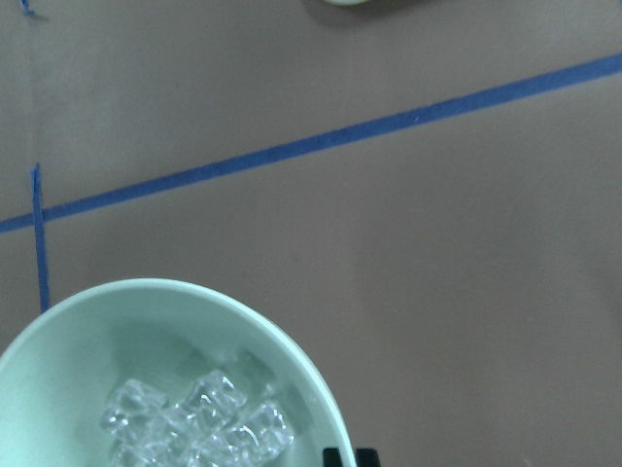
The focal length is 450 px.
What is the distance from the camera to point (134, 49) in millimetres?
327

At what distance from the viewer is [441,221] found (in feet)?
0.82

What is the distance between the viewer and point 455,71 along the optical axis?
25.4cm

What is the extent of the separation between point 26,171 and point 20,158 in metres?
0.01

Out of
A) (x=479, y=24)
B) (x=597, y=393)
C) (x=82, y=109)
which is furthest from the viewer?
(x=82, y=109)

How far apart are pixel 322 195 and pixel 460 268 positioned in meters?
0.09

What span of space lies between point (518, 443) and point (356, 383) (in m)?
0.09

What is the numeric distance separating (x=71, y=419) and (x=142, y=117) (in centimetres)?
20.6

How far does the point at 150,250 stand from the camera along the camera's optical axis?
0.31m

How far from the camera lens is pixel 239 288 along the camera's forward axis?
28.7 centimetres

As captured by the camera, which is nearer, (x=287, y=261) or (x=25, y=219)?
(x=287, y=261)

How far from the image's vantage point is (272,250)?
11.09 inches

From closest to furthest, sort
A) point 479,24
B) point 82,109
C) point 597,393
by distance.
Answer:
point 597,393
point 479,24
point 82,109

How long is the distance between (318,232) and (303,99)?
0.08 metres

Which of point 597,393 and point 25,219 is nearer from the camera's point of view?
point 597,393

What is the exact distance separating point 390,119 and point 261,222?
101 mm

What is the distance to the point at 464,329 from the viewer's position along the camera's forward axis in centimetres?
24.3

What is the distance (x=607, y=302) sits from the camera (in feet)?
0.73

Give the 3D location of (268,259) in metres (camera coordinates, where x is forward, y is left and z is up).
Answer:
(0.282, 0.027, -0.017)

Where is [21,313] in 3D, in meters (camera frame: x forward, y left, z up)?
(0.343, 0.222, -0.063)

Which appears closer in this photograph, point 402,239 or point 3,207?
point 402,239

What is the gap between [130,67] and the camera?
326 millimetres

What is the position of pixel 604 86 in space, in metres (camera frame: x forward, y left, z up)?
(0.229, -0.150, 0.075)
